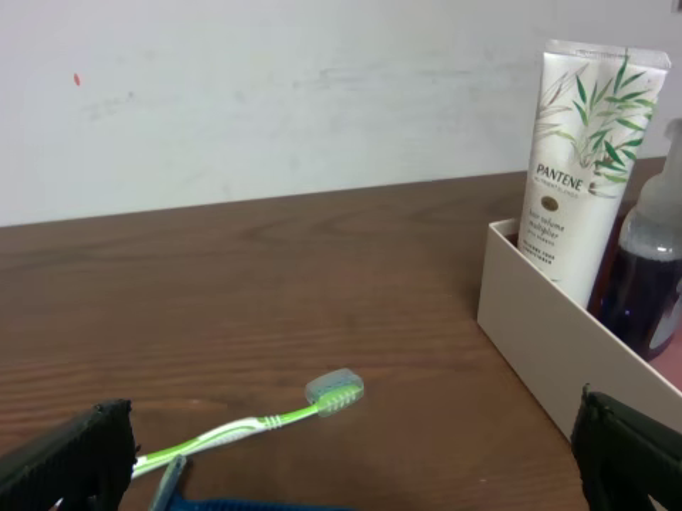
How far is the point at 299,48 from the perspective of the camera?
533 millimetres

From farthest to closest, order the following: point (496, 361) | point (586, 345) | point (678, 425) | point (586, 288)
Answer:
1. point (496, 361)
2. point (586, 288)
3. point (586, 345)
4. point (678, 425)

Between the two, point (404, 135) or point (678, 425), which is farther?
point (404, 135)

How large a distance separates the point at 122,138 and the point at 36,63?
0.369 feet

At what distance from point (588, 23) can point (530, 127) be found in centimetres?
13.6

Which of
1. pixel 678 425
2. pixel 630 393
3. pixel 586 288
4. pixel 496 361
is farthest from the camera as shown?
pixel 496 361

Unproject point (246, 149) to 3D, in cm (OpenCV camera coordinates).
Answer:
(-11.9, -13.4, 58.5)

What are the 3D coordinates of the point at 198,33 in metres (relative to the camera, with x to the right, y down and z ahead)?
(-0.158, -0.247, 0.512)

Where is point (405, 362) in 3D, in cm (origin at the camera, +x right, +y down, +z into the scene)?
(4.9, 8.1, 34.7)

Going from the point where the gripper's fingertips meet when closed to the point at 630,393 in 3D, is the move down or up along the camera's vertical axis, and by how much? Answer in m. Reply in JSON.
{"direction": "down", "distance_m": 0.033}

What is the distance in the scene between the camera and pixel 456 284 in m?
0.431

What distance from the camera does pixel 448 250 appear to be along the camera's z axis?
48.2cm

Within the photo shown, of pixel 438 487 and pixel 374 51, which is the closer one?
pixel 438 487

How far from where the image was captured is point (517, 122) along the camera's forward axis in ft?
2.020

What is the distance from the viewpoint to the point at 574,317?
253 mm

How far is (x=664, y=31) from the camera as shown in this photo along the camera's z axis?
22.75 inches

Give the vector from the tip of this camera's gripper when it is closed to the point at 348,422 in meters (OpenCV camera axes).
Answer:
(0.005, 0.076, 0.209)

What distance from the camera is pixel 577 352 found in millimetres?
256

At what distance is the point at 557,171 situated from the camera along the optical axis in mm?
268

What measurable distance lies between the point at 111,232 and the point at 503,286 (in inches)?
18.19

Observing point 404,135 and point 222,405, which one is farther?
point 404,135

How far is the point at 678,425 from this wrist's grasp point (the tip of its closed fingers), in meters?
0.179

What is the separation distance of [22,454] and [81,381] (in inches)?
12.76

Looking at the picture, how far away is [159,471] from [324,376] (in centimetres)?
12.0

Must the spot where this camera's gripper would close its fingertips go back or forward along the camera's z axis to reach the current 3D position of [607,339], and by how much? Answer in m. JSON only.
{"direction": "forward", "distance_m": 0.134}

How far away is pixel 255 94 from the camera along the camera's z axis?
55.2 centimetres

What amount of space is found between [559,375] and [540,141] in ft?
0.466
